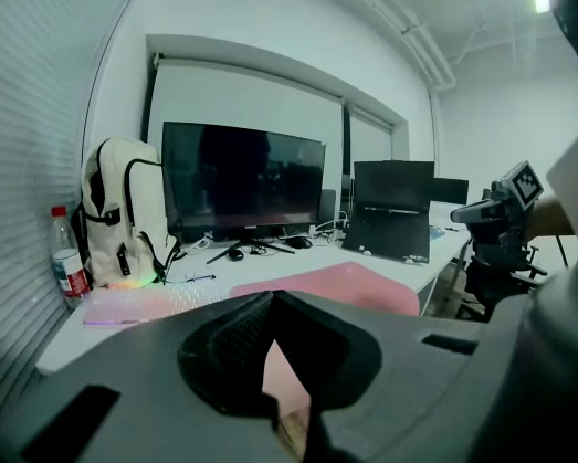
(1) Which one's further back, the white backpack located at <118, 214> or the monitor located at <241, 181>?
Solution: The monitor
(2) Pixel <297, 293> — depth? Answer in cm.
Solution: About 10.5 cm
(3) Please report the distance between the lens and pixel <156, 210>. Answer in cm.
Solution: About 37.5 cm
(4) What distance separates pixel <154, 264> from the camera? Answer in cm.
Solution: About 34.9 cm
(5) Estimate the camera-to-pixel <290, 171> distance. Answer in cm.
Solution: About 61.6 cm
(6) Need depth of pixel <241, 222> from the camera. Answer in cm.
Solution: About 59.5 cm
